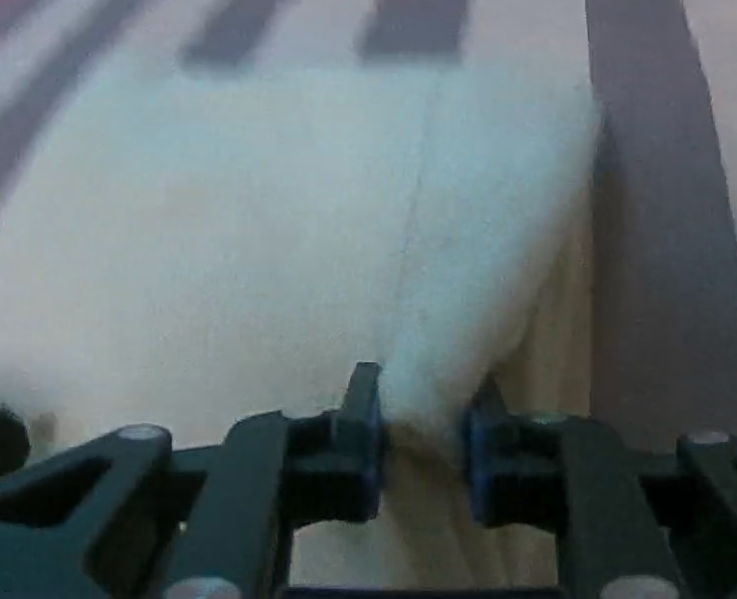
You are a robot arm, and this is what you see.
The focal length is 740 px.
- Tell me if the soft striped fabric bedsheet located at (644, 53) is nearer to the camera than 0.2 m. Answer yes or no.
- no
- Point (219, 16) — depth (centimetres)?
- around 37.5 cm
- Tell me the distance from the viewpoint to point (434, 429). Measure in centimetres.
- around 12.8 cm
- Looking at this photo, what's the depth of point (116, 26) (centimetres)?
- around 39.9 cm
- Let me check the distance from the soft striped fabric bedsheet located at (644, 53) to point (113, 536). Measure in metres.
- around 0.283 m
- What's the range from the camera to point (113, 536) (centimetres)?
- around 7.2 cm
